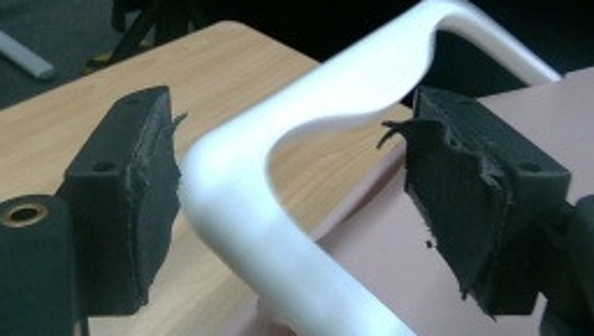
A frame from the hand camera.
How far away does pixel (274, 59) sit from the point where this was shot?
623 mm
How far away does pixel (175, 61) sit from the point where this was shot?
569 mm
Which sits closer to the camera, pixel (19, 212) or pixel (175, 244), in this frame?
pixel (19, 212)
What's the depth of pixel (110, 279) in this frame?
80 mm
